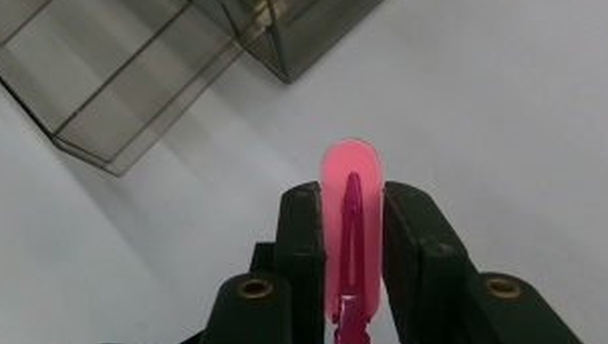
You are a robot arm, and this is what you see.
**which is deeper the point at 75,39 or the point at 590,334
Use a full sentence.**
Given the point at 75,39 and the point at 590,334, the farther one from the lens is the point at 75,39.

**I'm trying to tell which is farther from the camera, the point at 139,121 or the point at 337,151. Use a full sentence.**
Between the point at 139,121 and the point at 337,151, the one lying at greater depth is the point at 139,121.

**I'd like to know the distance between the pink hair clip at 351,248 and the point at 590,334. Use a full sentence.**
A string stretched from the pink hair clip at 351,248 to the point at 590,334 would measure 0.112 m.

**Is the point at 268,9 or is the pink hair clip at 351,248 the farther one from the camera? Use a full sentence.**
Of the point at 268,9 and the pink hair clip at 351,248, the one with the larger depth is the point at 268,9.

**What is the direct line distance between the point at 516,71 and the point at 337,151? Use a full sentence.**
Measured in 3D, the distance from the point at 516,71 to the point at 337,151 is 0.120 m.

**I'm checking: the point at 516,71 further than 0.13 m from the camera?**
Yes

